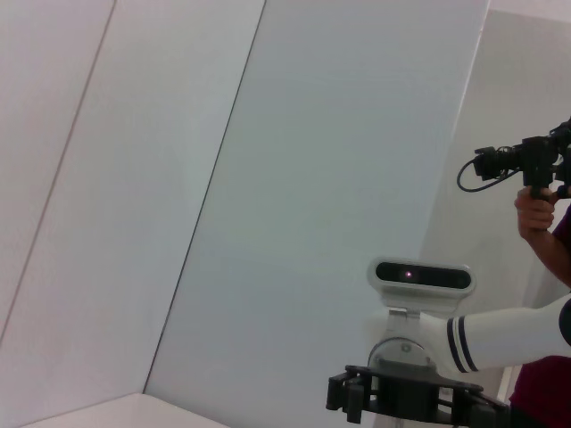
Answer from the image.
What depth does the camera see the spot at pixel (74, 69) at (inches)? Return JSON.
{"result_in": 23.5}
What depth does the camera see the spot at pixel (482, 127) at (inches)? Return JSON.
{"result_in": 71.2}
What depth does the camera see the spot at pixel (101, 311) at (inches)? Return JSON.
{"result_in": 30.3}
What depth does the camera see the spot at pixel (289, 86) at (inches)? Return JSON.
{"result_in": 39.1}
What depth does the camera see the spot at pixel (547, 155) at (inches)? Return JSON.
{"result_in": 37.8}
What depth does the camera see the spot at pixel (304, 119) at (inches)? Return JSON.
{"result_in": 38.6}
